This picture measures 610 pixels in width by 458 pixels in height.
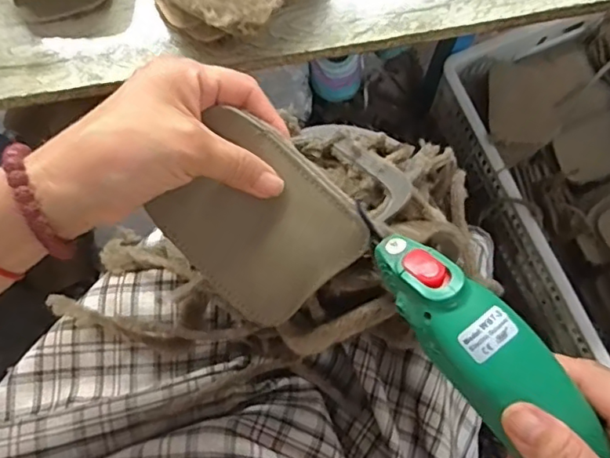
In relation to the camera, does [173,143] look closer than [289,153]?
Yes

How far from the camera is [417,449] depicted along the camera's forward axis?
0.42 metres

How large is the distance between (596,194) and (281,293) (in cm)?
69.6

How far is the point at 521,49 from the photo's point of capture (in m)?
0.85

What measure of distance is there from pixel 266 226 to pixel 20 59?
0.934ft

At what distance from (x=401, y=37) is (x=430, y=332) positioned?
0.901 ft

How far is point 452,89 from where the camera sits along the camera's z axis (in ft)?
2.69

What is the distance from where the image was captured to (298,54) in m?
0.45

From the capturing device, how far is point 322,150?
39.4 centimetres

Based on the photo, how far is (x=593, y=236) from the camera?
2.650ft

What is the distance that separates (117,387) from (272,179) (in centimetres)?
21.0

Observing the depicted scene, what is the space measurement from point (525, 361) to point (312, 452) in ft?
0.59

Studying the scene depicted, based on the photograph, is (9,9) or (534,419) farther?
(9,9)

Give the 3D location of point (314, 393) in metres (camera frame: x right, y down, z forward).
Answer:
(0.007, 0.122, 0.419)

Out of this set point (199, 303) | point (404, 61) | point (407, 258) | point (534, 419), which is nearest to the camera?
point (534, 419)

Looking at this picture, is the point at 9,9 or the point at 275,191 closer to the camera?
the point at 275,191

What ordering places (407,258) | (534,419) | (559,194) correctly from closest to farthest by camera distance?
(534,419) → (407,258) → (559,194)

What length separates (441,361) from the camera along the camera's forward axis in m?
0.27

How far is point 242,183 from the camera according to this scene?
0.967 feet

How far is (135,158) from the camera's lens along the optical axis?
0.817 feet

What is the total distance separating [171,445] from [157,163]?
0.20 m

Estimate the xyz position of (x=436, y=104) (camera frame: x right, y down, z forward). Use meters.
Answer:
(0.212, -0.201, 0.908)

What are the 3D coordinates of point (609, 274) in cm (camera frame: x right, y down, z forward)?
(44.6, 6.7, 82.4)
